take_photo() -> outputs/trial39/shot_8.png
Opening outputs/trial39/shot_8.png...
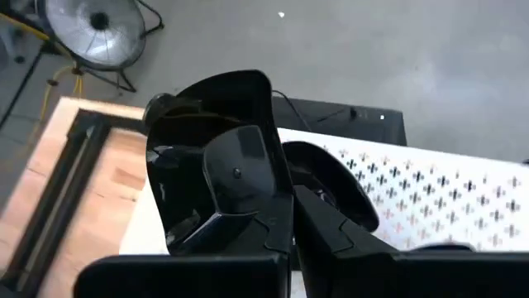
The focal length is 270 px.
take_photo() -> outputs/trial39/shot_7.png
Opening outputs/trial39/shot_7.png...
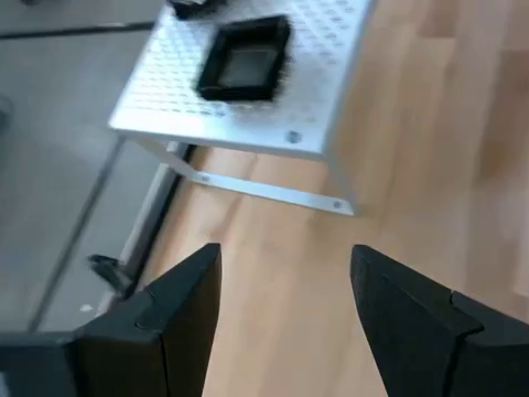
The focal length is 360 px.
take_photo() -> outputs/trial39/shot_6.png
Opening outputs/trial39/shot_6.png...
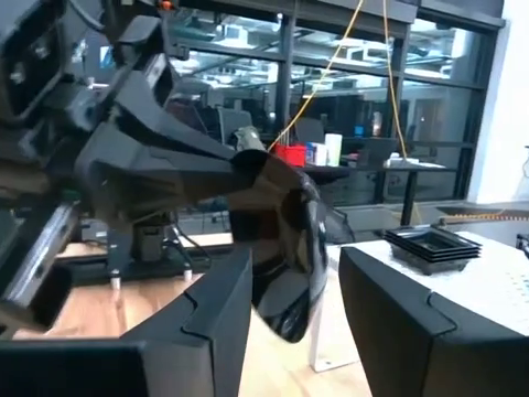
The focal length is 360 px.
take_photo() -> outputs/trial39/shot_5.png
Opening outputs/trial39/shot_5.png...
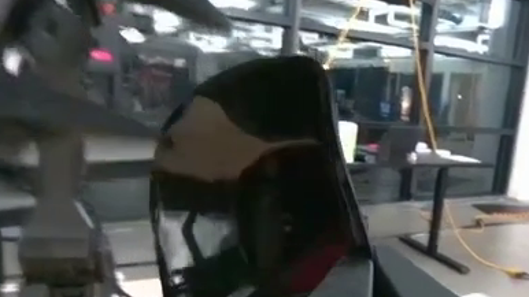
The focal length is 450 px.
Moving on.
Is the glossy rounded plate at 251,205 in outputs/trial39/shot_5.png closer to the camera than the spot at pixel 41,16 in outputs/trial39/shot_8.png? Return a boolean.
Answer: True
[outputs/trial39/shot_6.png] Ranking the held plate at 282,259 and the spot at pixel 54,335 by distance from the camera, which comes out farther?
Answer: The spot at pixel 54,335.
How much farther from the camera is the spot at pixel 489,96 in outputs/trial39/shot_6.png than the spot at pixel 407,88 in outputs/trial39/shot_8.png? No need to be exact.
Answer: 11 feet.
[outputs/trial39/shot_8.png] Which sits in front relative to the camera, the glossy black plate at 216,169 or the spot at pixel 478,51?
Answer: The glossy black plate at 216,169.
